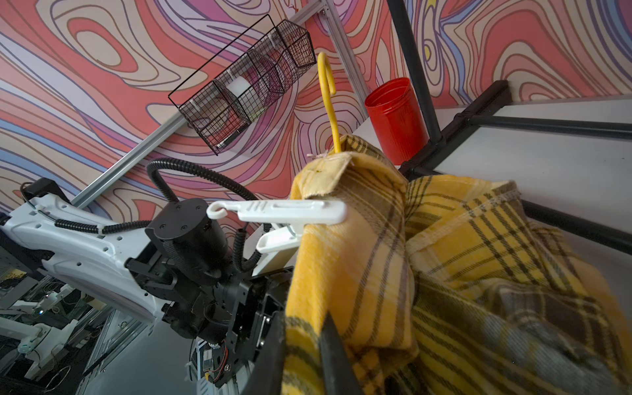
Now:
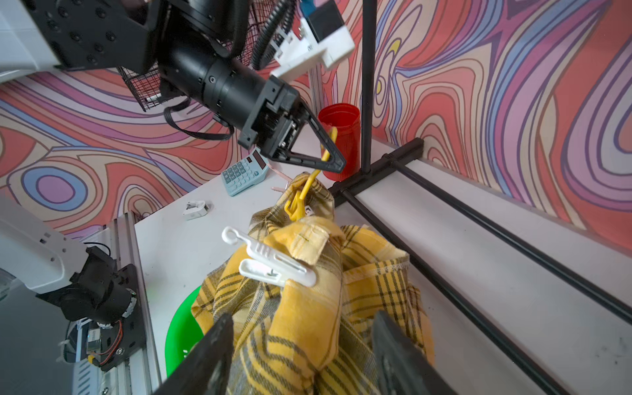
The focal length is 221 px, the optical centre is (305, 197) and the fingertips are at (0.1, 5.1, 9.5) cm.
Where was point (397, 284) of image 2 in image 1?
[507, 223]
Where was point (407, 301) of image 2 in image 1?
[536, 242]
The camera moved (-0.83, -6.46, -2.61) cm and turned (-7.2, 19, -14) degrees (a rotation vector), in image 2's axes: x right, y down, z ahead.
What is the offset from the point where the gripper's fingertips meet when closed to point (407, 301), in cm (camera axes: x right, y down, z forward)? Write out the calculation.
Match in image 1: (536, 242)
Lens distortion: small, but non-square pixels can throw off triangulation
Depth by eye ≈ 24.6 cm
Right of the camera ≈ 11.4 cm
Down from the camera ≈ 10.8 cm
From the fingertips = (right, down, depth) - fingertips = (11.4, 10.8, 24.6) - (0.1, 5.1, 9.5) = (11.3, 5.7, 15.1) cm
Would the fingertips close on that exact spot? no
